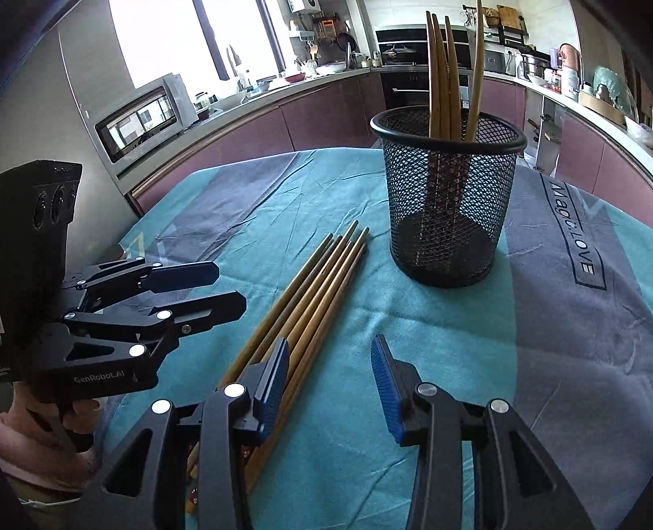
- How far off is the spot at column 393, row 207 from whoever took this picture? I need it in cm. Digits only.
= 14.3
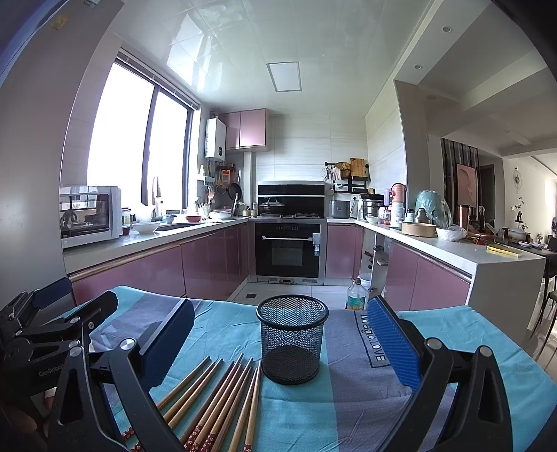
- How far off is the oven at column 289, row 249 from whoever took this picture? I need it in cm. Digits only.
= 247.0
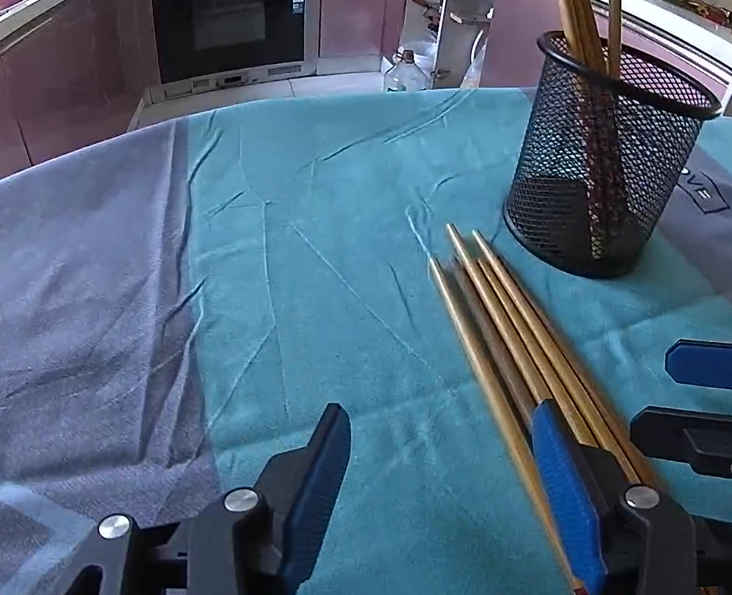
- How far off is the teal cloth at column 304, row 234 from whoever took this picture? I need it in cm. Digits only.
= 20.2
